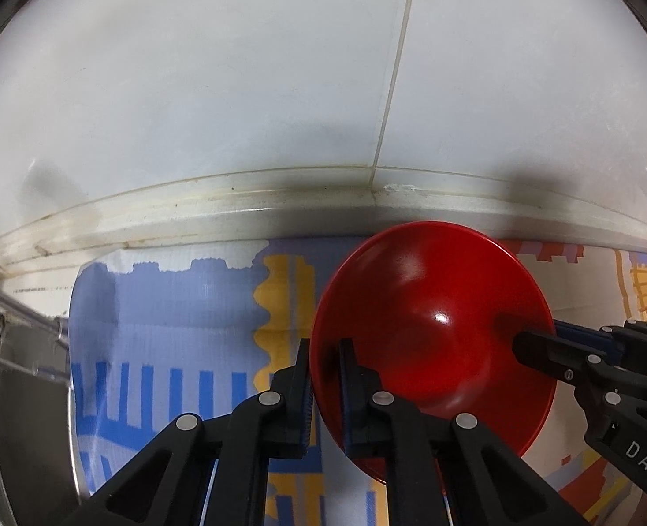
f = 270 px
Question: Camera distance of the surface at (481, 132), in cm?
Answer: 12.3 cm from the camera.

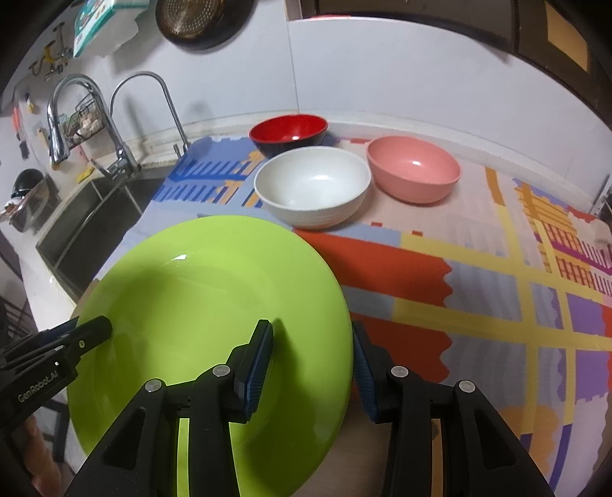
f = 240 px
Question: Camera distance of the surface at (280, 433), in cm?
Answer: 8.3 cm from the camera.

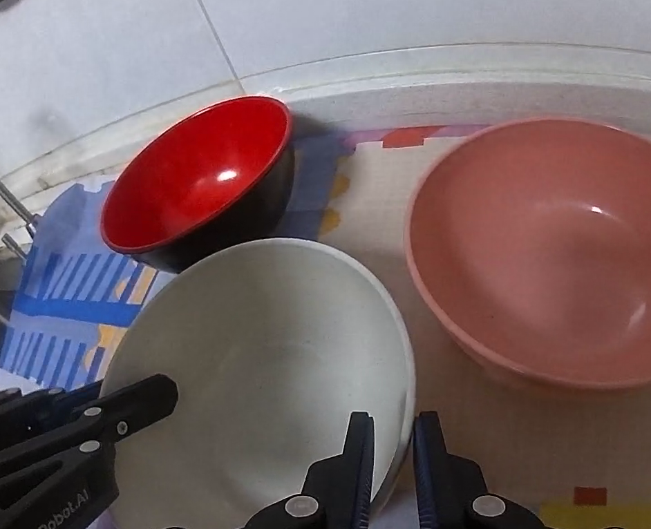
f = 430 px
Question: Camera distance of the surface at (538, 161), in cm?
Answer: 16.8 cm from the camera.

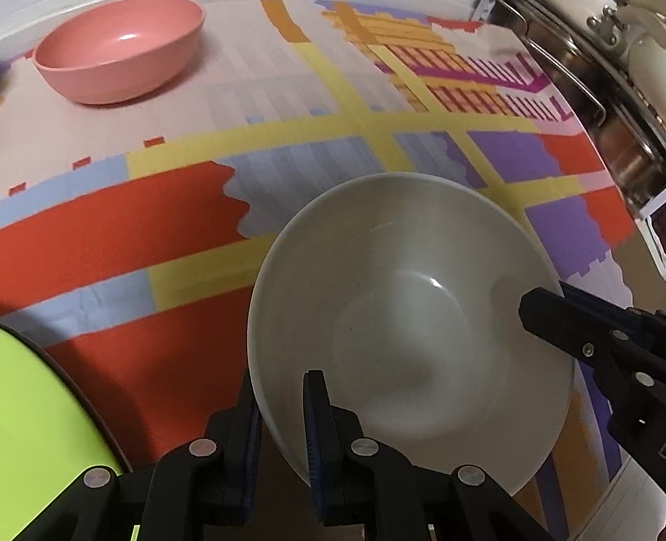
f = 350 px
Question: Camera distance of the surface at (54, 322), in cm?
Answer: 12.5 cm from the camera.

